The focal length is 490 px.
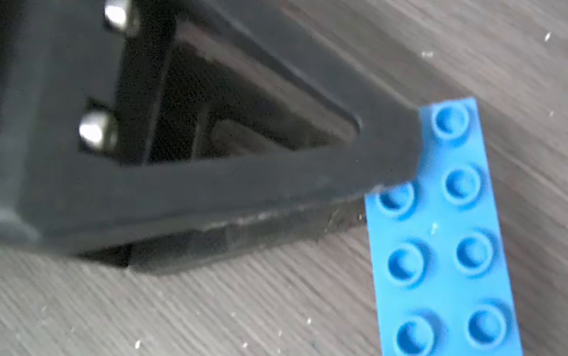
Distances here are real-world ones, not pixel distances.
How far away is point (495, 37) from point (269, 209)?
108 millimetres

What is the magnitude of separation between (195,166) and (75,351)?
0.103m

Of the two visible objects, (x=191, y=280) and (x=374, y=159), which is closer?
(x=374, y=159)

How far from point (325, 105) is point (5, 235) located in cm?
6.2

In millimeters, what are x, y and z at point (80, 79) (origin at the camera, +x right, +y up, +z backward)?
(-33, 15, -102)

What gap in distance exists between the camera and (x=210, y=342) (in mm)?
162

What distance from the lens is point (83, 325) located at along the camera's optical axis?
7.09 inches

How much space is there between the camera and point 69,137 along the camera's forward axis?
100 millimetres

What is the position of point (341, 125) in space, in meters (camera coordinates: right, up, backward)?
(0.014, 0.011, -0.117)

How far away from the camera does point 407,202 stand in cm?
11.6

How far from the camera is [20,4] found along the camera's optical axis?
10.6 centimetres

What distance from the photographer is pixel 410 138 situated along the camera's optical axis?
0.114 metres

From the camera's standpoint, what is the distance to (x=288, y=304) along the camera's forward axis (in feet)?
0.517

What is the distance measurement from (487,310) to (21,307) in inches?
6.17

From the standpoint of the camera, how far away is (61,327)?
183 mm

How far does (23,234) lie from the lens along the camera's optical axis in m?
0.095

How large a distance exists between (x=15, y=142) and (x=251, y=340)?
0.281ft

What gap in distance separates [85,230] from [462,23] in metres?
0.136

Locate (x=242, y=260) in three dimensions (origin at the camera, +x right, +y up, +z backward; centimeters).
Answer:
(-1.2, -2.6, -16.8)
